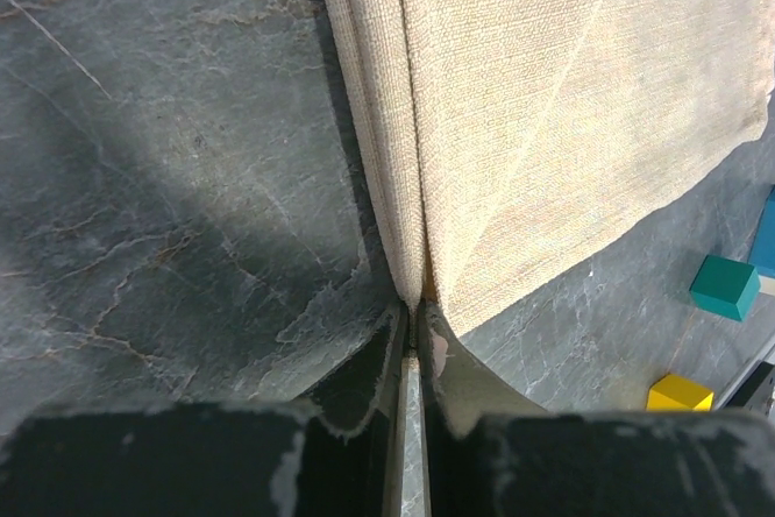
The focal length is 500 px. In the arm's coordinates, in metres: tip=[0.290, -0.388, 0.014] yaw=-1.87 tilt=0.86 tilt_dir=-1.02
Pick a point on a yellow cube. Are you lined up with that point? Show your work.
Yellow cube: pixel (678, 394)
Where the gripper would land if lowered straight down: (400, 306)
Offset right in the picture ≈ 0.186 m
Offset up in the picture ≈ -0.098 m
Picture right, in the arm's axes = (cos(yaw), sin(yaw)) = (cos(-1.87), sin(-1.87)) = (-0.295, -0.956)
Picture up, in the arm's axes = (-sin(yaw), cos(yaw)) = (0.956, -0.295)
Move = offset right × picture right + offset up × picture up = 0.186 × (-0.295, -0.956) + (-0.098) × (0.956, -0.295) = (-0.149, -0.149) m
New position = tip + move = (0.290, -0.388) + (-0.149, -0.149) = (0.141, -0.537) m
Length of the move = √((-0.149)² + (-0.149)²) = 0.211 m
Lined up (within 0.02 m)? 0.211 ≥ 0.02, so no
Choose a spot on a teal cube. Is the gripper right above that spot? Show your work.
Teal cube: pixel (726, 282)
Where the gripper would land if lowered straight down: (400, 306)
Offset right in the picture ≈ 0.212 m
Offset up in the picture ≈ -0.035 m (as if seen from straight overhead; perspective puts the point's pixel above the landing spot)
Picture right, in the arm's axes = (cos(yaw), sin(yaw)) = (cos(-1.87), sin(-1.87)) = (-0.295, -0.956)
Picture up, in the arm's axes = (-sin(yaw), cos(yaw)) = (0.956, -0.295)
Move = offset right × picture right + offset up × picture up = 0.212 × (-0.295, -0.956) + (-0.035) × (0.956, -0.295) = (-0.096, -0.192) m
New position = tip + move = (0.290, -0.388) + (-0.096, -0.192) = (0.194, -0.580) m
Length of the move = √((-0.096)² + (-0.192)²) = 0.215 m
Lined up (within 0.02 m)? 0.215 ≥ 0.02, so no
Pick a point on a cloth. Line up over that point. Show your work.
Cloth: pixel (562, 87)
Where the gripper would land if lowered straight down: (400, 306)
Offset right in the picture ≈ 0.063 m
Offset up in the picture ≈ 0.064 m
Picture right, in the arm's axes = (cos(yaw), sin(yaw)) = (cos(-1.87), sin(-1.87)) = (-0.295, -0.956)
Picture up, in the arm's axes = (-sin(yaw), cos(yaw)) = (0.956, -0.295)
Move = offset right × picture right + offset up × picture up = 0.063 × (-0.295, -0.956) + 0.064 × (0.956, -0.295) = (0.043, -0.079) m
New position = tip + move = (0.290, -0.388) + (0.043, -0.079) = (0.333, -0.467) m
Length of the move = √(0.043² + (-0.079)²) = 0.090 m
Lined up to begin with (within 0.02 m)? 0.090 ≥ 0.02, so no
